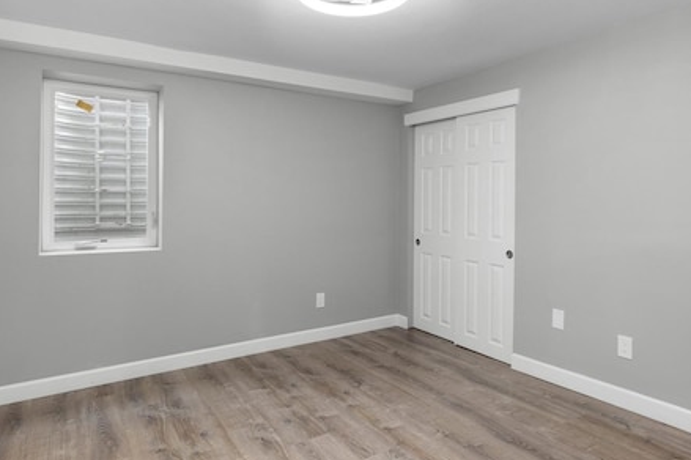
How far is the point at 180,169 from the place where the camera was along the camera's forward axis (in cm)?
367

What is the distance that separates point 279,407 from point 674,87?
119 inches

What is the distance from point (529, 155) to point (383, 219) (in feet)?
5.57

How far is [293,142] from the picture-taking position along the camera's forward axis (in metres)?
4.20

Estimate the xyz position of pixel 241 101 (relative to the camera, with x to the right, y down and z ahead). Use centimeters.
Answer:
(-86, -107, 390)

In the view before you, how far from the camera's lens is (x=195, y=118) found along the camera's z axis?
3701mm

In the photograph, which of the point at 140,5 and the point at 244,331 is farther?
the point at 244,331

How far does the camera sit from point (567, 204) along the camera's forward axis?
3.29m

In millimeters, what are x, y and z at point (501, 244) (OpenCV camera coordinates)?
(1252, 112, 3821)

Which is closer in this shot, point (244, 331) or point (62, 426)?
point (62, 426)

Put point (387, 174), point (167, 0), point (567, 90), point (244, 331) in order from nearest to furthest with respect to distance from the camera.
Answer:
point (167, 0) < point (567, 90) < point (244, 331) < point (387, 174)

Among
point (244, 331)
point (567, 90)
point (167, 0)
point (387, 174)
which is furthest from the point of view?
point (387, 174)

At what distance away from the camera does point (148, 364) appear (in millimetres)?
3594

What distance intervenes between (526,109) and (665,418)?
2.17 meters

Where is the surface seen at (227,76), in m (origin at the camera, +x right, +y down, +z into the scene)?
(-0.92, -1.21, 3.67)

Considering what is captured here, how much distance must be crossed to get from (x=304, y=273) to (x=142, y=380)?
5.04ft

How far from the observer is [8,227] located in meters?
3.09

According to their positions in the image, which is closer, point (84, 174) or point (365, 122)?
point (84, 174)

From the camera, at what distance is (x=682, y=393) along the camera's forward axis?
2724 mm

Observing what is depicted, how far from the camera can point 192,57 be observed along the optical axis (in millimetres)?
3446

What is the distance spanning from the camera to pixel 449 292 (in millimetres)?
4389

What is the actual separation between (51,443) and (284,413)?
124 centimetres

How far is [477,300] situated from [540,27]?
220cm
